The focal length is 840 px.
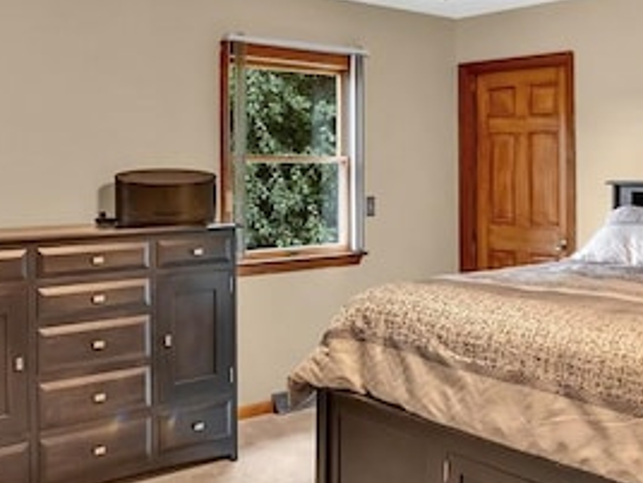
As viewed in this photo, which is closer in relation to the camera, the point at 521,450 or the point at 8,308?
the point at 521,450

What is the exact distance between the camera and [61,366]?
3.40 metres

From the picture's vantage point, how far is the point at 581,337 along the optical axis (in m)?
2.41

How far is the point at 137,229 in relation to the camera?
11.9 feet

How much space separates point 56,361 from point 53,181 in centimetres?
88

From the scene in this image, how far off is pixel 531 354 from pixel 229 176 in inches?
91.5

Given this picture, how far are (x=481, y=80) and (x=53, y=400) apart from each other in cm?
339

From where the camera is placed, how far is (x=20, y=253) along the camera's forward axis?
10.7ft

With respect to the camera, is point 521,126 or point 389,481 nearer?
point 389,481

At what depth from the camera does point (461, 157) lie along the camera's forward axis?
18.1 ft

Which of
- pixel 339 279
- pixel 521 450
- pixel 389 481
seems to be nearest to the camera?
pixel 521 450

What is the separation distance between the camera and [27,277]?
3.28 m

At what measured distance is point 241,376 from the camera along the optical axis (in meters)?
4.55

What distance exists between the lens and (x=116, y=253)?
3.52 m

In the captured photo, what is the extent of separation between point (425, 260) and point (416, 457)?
2696mm

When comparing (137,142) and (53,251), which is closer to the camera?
(53,251)

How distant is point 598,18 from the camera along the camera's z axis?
15.4ft

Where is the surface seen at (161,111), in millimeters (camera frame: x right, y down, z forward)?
(-805, -654, 4137)

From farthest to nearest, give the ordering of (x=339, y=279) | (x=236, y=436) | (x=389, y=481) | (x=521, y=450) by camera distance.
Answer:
(x=339, y=279) → (x=236, y=436) → (x=389, y=481) → (x=521, y=450)

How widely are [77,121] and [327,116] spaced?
1.66m

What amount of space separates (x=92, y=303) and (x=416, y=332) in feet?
4.62

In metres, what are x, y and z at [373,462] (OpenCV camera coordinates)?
(0.18, 0.76, 3.00)

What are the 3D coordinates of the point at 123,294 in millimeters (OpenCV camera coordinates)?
(-842, 218, 3553)
